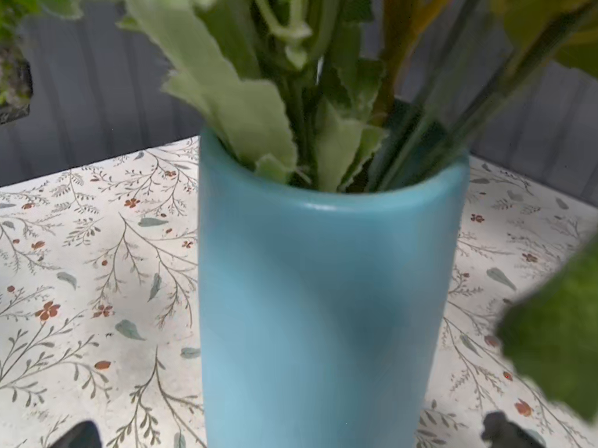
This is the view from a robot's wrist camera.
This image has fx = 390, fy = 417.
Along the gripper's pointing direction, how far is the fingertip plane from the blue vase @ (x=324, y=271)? 0.010 m.
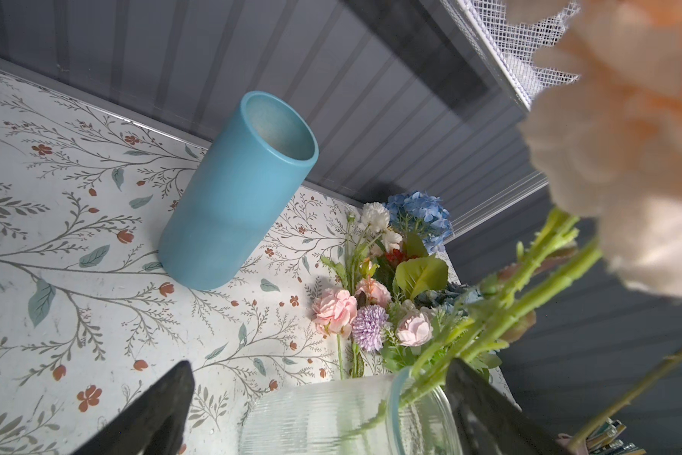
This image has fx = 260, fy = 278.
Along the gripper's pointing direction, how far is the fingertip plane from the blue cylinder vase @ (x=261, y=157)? 0.122 m.
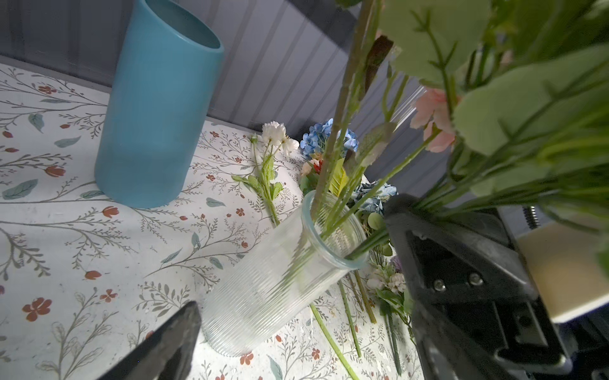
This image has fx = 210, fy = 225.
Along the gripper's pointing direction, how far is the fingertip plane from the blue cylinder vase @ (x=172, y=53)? 0.147 m.
